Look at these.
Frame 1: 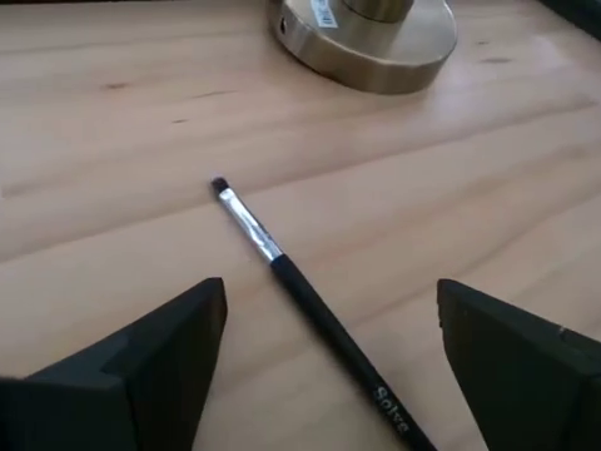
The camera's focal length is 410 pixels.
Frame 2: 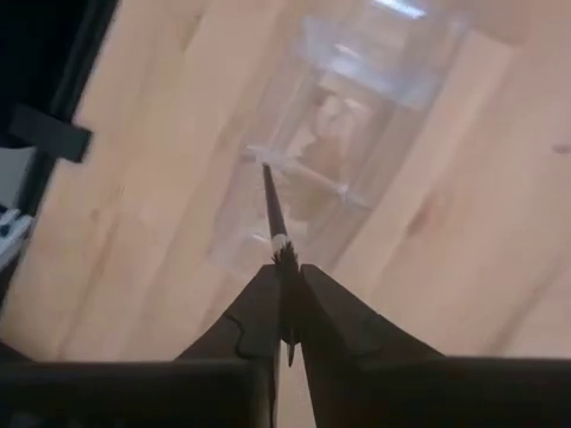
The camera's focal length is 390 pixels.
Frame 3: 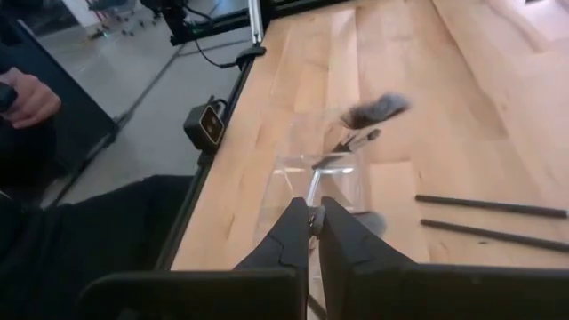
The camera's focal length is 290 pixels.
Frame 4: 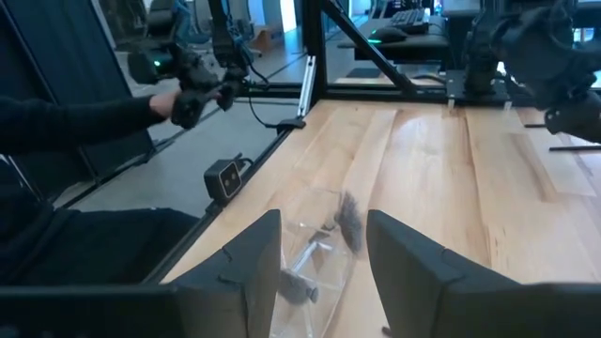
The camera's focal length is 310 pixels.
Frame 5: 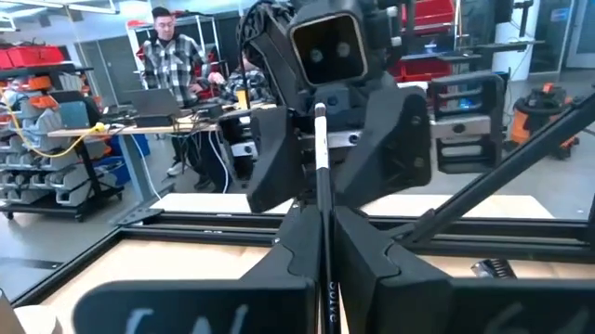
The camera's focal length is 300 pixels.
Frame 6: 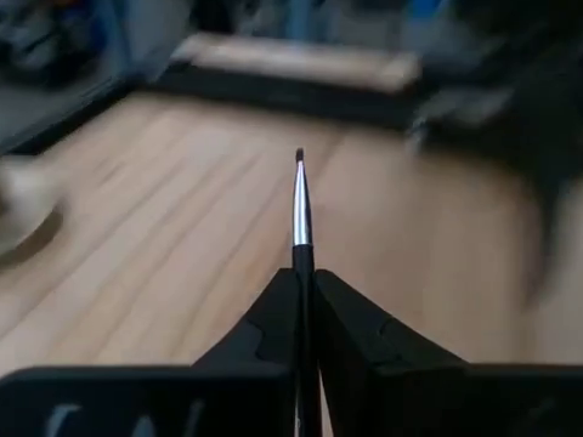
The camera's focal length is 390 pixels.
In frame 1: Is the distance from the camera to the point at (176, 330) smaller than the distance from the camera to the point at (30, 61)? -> yes
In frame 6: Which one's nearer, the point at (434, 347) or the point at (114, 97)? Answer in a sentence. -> Looking at the point at (434, 347) and the point at (114, 97), the camera sits closer to the point at (434, 347).
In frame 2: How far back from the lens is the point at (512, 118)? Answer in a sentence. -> The image puts the point at (512, 118) at a depth of 9.5 inches.
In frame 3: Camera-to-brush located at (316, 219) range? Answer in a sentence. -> From the lens, the brush located at (316, 219) is about 3.5 inches away.
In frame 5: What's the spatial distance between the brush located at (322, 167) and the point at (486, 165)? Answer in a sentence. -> A string stretched from the brush located at (322, 167) to the point at (486, 165) would measure 4.3 inches.
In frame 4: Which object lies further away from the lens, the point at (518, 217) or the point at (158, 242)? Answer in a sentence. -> From the camera's viewpoint, the farther of the point at (518, 217) and the point at (158, 242) is the point at (158, 242).
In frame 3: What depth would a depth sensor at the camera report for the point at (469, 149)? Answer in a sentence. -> From the look of it, the point at (469, 149) is 11.2 inches from the camera.
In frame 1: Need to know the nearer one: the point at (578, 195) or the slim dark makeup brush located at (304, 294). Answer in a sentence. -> Of the point at (578, 195) and the slim dark makeup brush located at (304, 294), the shallower in depth is the slim dark makeup brush located at (304, 294).
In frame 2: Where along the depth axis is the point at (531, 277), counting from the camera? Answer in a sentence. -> In camera coordinates, the point at (531, 277) has a depth of 10.0 inches.
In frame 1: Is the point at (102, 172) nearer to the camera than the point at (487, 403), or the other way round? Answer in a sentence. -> Between the point at (487, 403) and the point at (102, 172), the one more in the foreground is the point at (487, 403).
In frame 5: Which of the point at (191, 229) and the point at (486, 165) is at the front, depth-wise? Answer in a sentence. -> Weighing the point at (191, 229) against the point at (486, 165) for camera distance, the nearer is the point at (486, 165).
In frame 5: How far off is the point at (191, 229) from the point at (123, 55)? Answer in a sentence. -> The segment joining the point at (123, 55) and the point at (191, 229) has a length of 194.1 inches.
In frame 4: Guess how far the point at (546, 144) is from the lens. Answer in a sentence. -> The distance between the lens and the point at (546, 144) is 19.5 inches.
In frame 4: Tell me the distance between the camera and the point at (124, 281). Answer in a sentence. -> From the lens, the point at (124, 281) is about 19.9 inches away.
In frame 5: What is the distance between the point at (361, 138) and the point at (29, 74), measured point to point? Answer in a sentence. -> The actual distance between the point at (361, 138) and the point at (29, 74) is close to 110.6 inches.
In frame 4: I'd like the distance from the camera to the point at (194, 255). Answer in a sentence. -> In camera coordinates, the point at (194, 255) has a depth of 14.6 inches.
